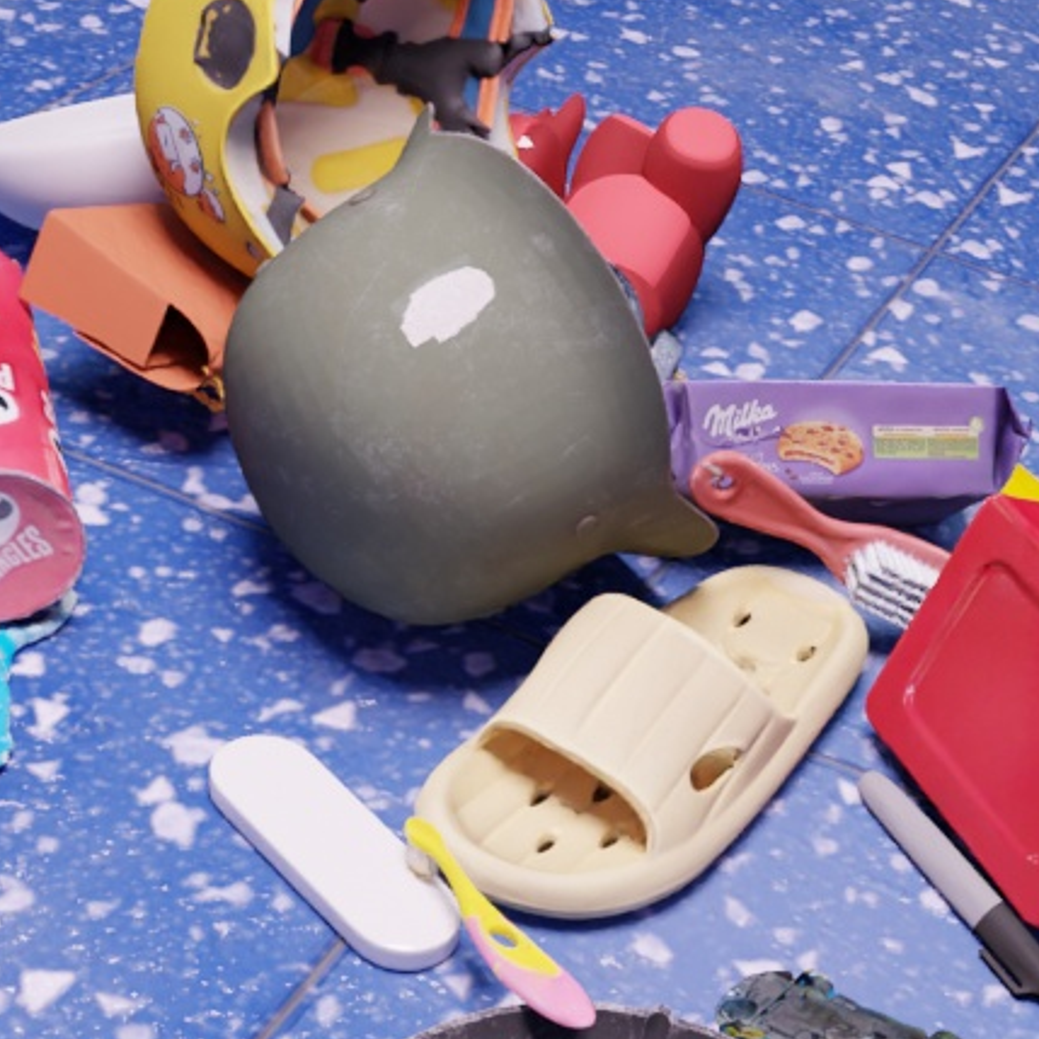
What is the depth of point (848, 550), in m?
0.98
